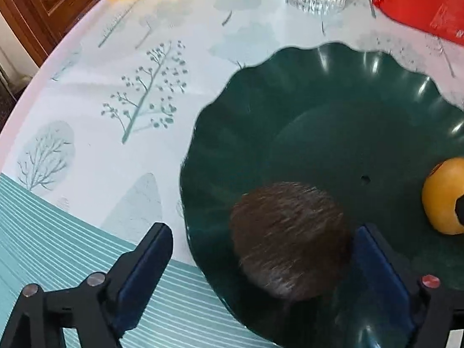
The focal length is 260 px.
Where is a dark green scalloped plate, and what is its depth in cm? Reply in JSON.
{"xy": [326, 108], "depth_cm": 20.1}
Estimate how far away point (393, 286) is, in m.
0.071
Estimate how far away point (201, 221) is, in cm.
14.8
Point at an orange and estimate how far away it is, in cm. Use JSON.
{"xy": [452, 192], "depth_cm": 12.9}
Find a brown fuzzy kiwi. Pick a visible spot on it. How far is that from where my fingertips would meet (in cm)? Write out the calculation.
Where the fingertips would meet: pixel (260, 225), depth ~ 13.1 cm
Brown fuzzy kiwi: pixel (292, 243), depth ~ 11.0 cm
Ahead = object depth - fingertip depth = 11.0 - 13.1 = -2.1 cm
Right of the fingertips ~ 1.4 cm
Down from the fingertips ~ 0.3 cm
Total distance = sqrt(ahead**2 + right**2 + down**2) = sqrt((-2.1)**2 + 1.4**2 + 0.3**2) = 2.5 cm
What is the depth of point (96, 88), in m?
0.230
